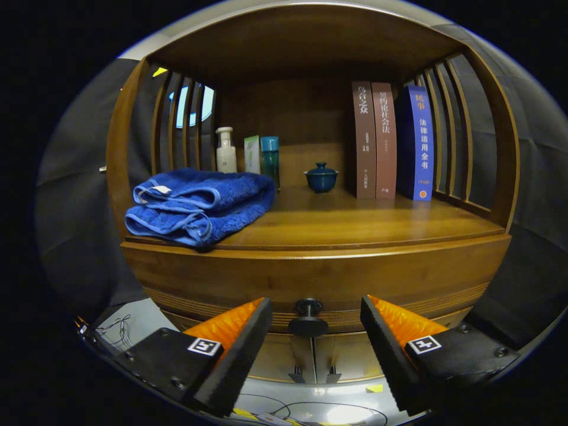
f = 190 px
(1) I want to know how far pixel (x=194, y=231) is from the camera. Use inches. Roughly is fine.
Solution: about 6 inches
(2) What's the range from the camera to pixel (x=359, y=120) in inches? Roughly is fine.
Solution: about 11 inches
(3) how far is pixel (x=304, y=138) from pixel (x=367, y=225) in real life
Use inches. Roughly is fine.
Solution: about 14 inches
